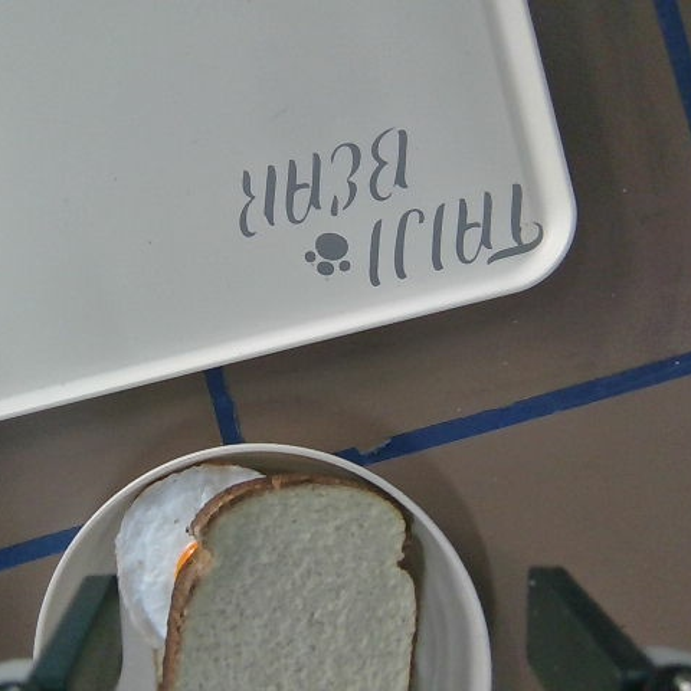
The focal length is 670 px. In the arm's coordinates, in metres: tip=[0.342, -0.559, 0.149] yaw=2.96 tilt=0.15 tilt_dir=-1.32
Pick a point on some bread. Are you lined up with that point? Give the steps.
Bread: at (303, 590)
Going straight down, the gripper lands at: (317, 500)
Error right in the picture ≈ -0.006 m
Error up in the picture ≈ -0.037 m
Picture right, in the arm's axes = (cos(yaw), sin(yaw)) = (cos(2.96), sin(2.96)) = (-0.984, 0.181)
Picture up, in the arm's axes = (-sin(yaw), cos(yaw)) = (-0.181, -0.984)
Move = error right × picture right + error up × picture up = -0.006 × (-0.984, 0.181) + (-0.037) × (-0.181, -0.984) = (0.013, 0.035) m
Target = tip + move = (0.342, -0.559) + (0.013, 0.035) = (0.355, -0.524) m
Distance to move = √(0.013² + 0.035²) = 0.037 m
Lined up (within 0.02 m)? 0.037 ≥ 0.02, so no
